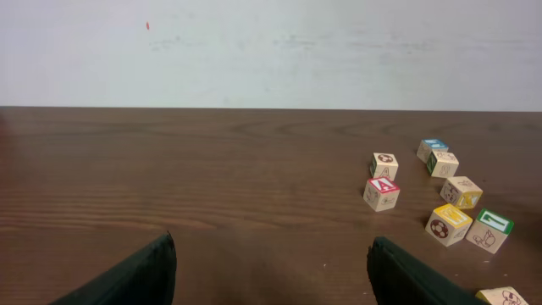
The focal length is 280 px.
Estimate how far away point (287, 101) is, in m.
0.592
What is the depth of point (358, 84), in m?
0.577
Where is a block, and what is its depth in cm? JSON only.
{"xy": [449, 224], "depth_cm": 29.2}
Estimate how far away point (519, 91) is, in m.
0.599
